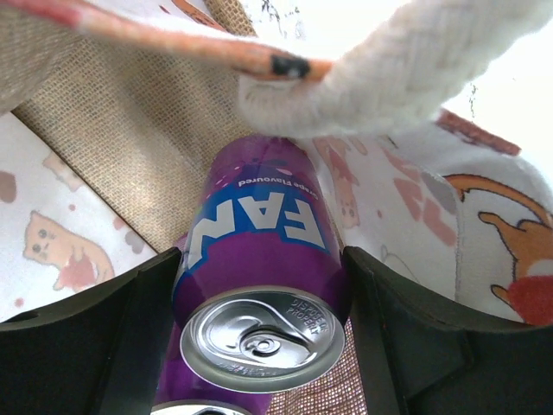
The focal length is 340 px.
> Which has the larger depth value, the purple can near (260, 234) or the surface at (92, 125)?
the surface at (92, 125)
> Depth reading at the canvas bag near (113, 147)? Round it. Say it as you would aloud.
nineteen centimetres
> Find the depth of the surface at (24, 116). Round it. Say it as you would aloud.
eighteen centimetres
